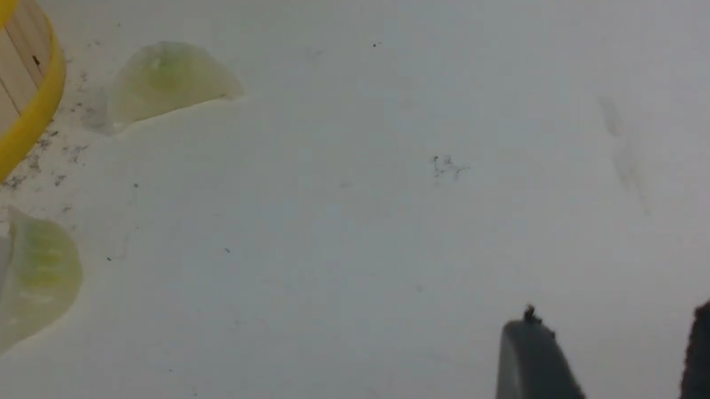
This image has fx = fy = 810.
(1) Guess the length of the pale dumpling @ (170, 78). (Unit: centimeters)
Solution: 5.1 centimeters
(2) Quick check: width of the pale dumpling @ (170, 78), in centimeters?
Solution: 3.2 centimeters
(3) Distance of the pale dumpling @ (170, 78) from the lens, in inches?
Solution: 14.5 inches
